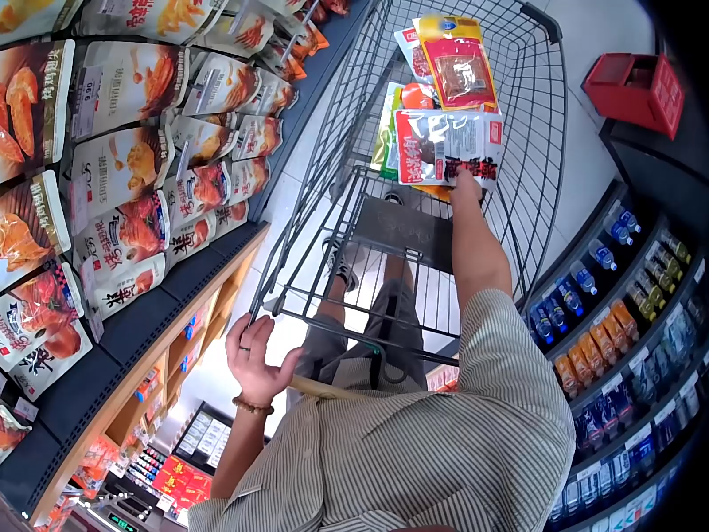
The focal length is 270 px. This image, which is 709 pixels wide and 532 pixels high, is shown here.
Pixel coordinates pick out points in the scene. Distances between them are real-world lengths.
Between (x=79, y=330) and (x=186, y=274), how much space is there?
468mm

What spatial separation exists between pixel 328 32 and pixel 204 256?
3.355 feet

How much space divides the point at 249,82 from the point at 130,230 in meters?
0.500

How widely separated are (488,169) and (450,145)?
0.424 feet

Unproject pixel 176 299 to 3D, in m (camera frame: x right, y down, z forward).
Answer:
(-0.568, 0.111, 0.738)

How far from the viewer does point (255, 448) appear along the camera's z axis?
1.179ft

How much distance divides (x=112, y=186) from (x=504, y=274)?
0.705 m

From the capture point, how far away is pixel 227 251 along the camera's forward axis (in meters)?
1.027

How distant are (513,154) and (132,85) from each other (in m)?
0.801

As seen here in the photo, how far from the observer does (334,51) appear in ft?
2.700

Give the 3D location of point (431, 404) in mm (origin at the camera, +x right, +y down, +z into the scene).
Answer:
(83, 138, 244)

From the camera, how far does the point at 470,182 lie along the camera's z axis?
546 mm

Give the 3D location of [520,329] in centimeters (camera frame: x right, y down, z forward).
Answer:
(19.8, 7.2, 27.2)

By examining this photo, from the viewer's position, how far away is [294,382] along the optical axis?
0.402 m

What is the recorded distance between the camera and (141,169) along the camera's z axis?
39.9 cm

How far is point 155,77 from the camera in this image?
0.292 meters

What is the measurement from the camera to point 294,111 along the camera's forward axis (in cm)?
95.4

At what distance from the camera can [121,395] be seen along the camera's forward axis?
1.527ft
